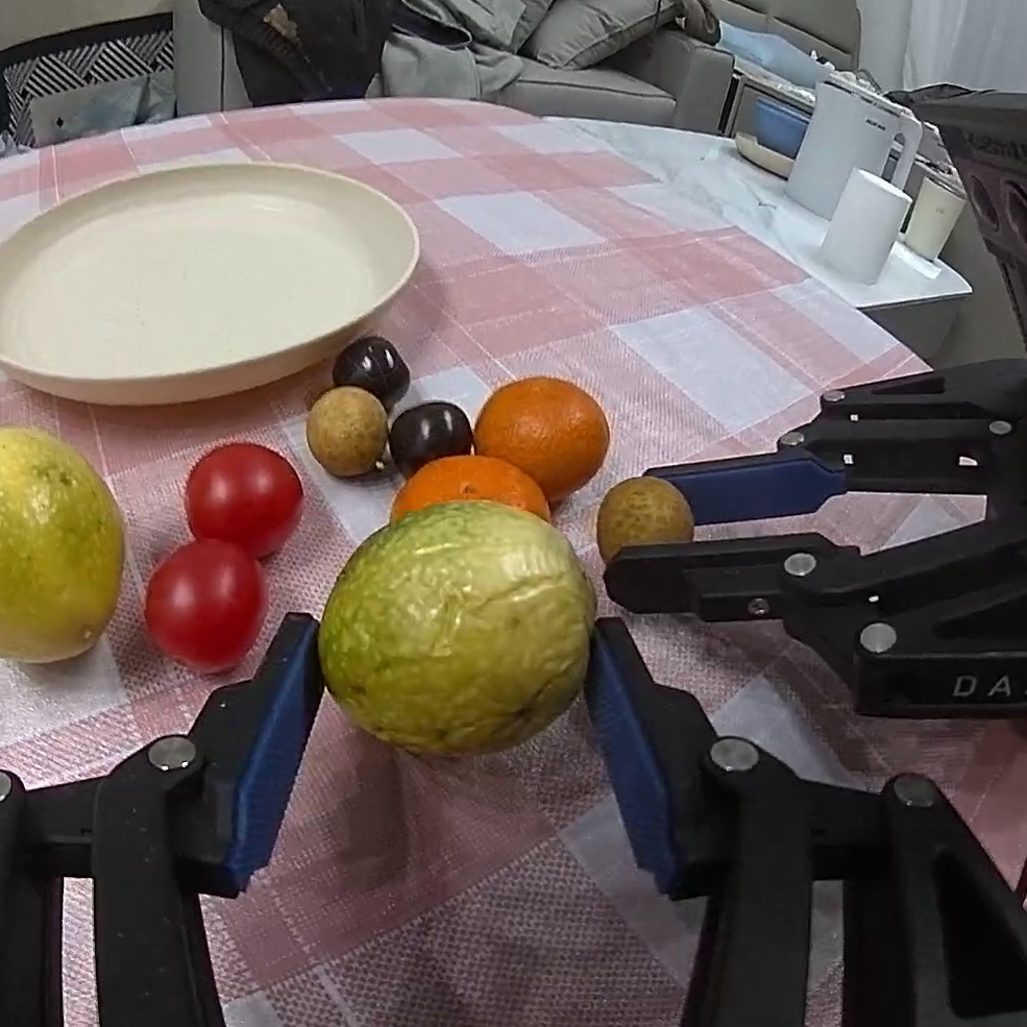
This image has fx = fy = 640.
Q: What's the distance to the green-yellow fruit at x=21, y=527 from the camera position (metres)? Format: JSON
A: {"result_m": 0.128}
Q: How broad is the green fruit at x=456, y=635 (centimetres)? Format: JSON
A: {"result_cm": 4.9}
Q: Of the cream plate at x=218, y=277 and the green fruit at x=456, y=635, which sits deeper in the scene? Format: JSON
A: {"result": "cream plate"}
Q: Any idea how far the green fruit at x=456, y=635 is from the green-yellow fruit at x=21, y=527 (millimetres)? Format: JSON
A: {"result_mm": 108}
